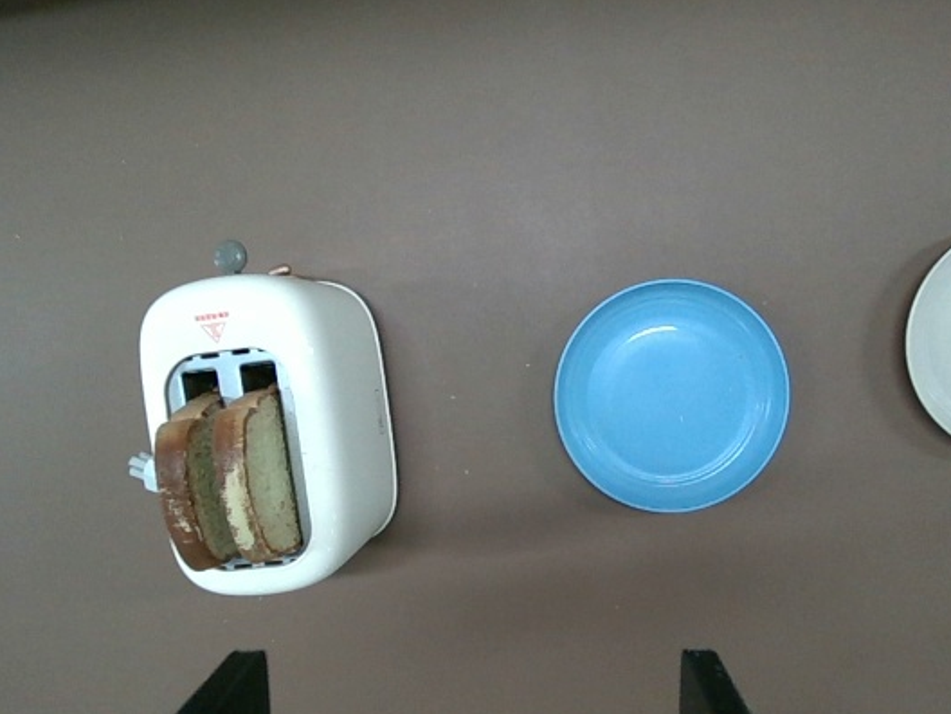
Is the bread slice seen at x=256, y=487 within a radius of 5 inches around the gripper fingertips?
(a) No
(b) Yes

(a) No

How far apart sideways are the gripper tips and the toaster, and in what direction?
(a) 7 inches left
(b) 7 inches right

(a) 7 inches left

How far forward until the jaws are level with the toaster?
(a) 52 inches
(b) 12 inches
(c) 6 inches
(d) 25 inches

(b) 12 inches

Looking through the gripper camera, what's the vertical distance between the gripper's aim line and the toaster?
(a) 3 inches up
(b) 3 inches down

(a) 3 inches up

